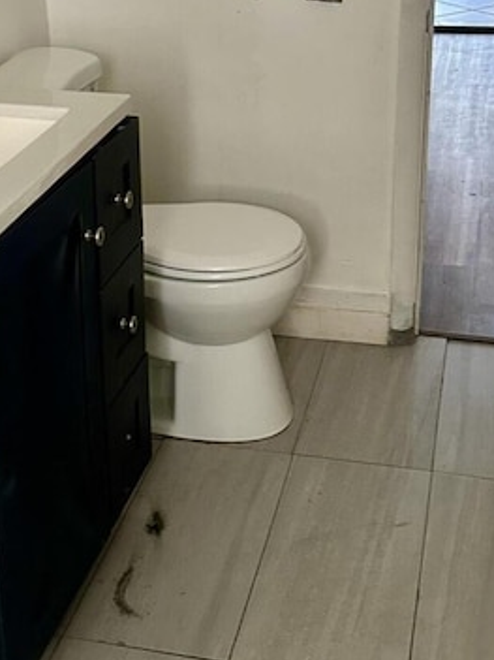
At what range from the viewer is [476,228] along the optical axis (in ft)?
11.0

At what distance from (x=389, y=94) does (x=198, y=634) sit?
4.10 feet

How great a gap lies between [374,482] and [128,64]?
1147 millimetres

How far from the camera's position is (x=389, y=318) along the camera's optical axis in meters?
2.75

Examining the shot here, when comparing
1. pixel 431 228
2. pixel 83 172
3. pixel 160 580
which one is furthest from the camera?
pixel 431 228

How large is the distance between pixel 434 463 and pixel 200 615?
64 cm

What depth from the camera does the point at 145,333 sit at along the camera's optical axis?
2.24 meters

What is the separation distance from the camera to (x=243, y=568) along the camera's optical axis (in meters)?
2.10

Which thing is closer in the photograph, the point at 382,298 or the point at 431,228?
the point at 382,298

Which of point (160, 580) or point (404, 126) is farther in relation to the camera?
point (404, 126)

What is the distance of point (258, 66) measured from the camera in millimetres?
2537

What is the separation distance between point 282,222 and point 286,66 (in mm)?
421

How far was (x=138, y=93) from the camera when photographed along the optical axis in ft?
8.66

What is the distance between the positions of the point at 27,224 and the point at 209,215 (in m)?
0.89

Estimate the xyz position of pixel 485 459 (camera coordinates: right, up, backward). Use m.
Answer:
(0.51, -0.27, -2.37)

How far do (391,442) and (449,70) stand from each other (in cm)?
289

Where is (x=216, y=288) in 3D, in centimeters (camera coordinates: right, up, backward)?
(-6, 9, -220)

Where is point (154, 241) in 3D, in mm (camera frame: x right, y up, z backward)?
(-192, 186, -2254)

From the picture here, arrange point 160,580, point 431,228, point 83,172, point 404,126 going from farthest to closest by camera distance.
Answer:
point 431,228 → point 404,126 → point 160,580 → point 83,172

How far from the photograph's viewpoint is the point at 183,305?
224 centimetres

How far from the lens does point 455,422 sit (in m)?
2.49

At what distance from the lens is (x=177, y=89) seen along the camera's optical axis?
2618mm

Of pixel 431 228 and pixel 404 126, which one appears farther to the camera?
pixel 431 228
